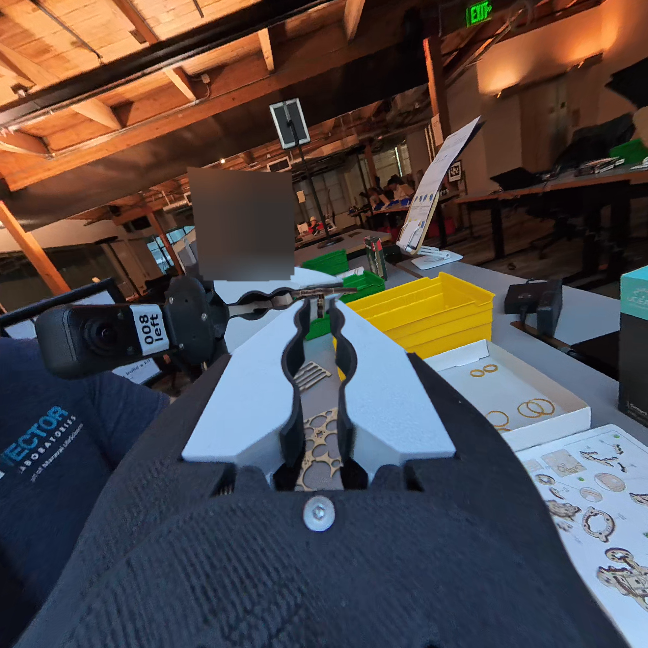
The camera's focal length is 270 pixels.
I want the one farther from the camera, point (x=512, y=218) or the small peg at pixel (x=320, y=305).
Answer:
point (x=512, y=218)
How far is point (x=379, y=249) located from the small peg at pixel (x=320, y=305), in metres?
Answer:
1.00 m
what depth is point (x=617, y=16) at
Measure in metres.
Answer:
4.24 m
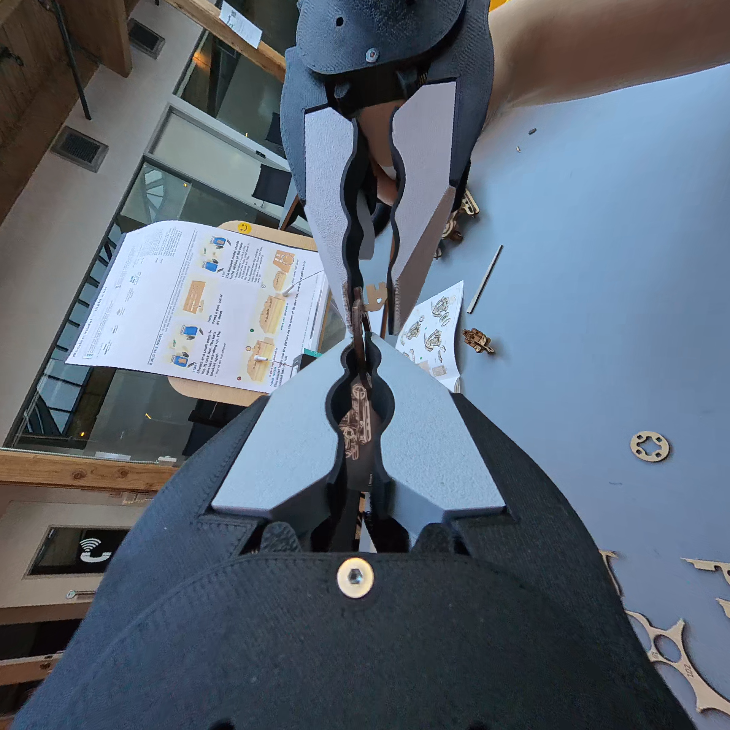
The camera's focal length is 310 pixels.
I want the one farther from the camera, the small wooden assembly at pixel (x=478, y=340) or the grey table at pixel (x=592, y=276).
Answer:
the small wooden assembly
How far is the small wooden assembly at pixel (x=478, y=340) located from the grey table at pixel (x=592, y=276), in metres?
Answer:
0.13 m
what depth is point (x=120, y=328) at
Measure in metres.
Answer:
0.51 m
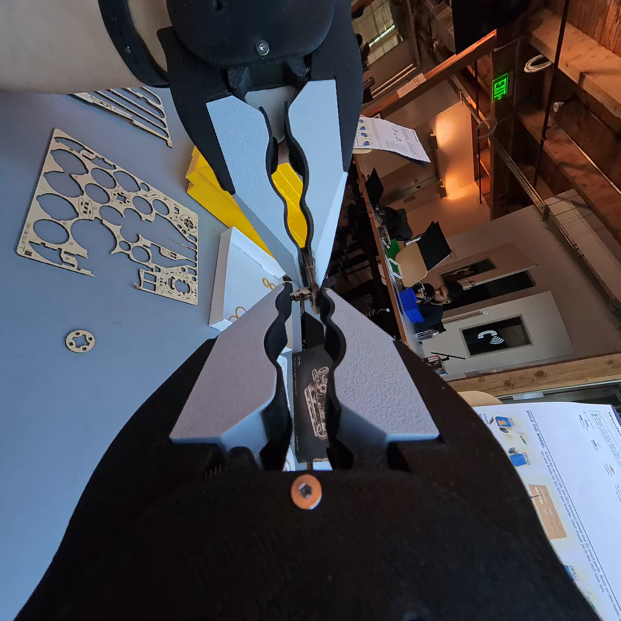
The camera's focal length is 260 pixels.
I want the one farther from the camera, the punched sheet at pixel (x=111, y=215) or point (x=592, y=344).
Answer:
point (x=592, y=344)
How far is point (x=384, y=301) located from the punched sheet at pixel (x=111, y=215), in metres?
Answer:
1.86 m
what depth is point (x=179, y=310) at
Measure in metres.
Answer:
0.35 m
